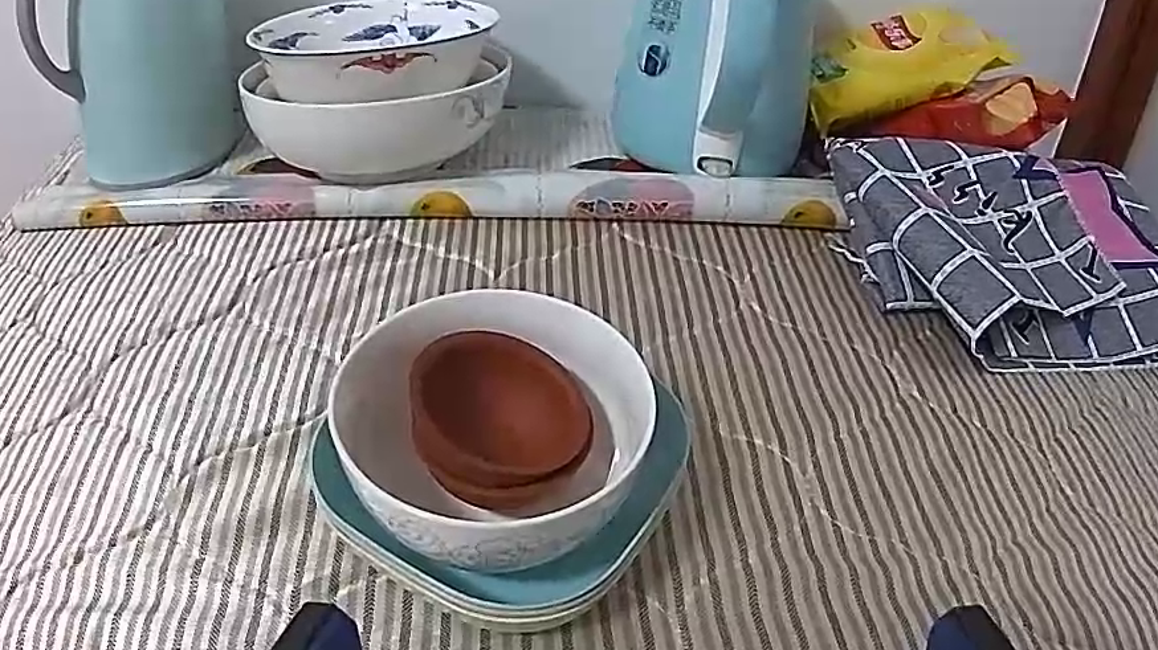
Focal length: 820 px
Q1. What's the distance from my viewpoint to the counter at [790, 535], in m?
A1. Roughly 0.362 m

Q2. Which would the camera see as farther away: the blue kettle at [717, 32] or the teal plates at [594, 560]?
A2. The blue kettle

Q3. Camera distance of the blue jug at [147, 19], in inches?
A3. Roughly 17.0 in

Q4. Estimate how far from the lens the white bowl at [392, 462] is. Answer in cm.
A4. Roughly 28.9 cm

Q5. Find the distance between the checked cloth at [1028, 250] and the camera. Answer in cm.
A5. Roughly 50.8 cm

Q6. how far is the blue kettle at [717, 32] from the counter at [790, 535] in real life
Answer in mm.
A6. Roughly 324 mm

